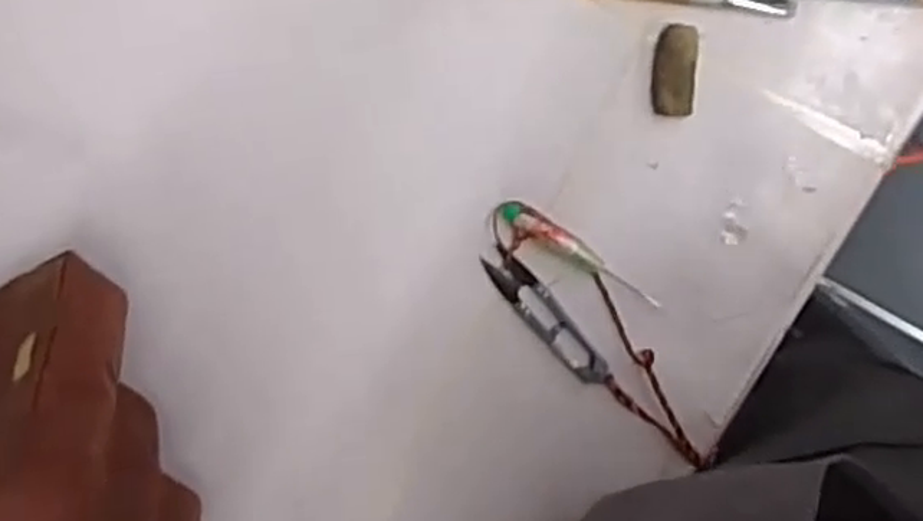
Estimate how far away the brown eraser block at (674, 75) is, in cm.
55.9
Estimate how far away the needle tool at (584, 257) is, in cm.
58.0
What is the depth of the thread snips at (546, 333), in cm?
59.2
